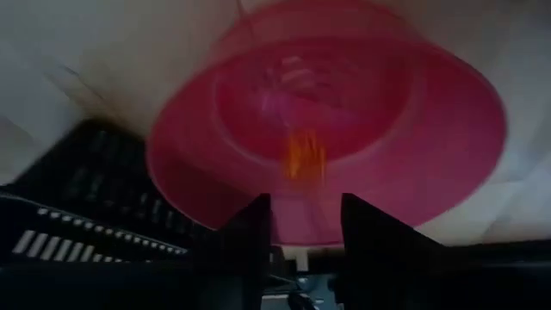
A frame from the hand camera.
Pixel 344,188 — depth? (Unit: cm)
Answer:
15.6
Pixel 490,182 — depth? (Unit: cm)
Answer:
18.5
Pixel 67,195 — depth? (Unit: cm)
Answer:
10.9
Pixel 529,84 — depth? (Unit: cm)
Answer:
12.2
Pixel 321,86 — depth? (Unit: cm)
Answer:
11.8
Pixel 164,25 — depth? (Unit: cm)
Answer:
10.2
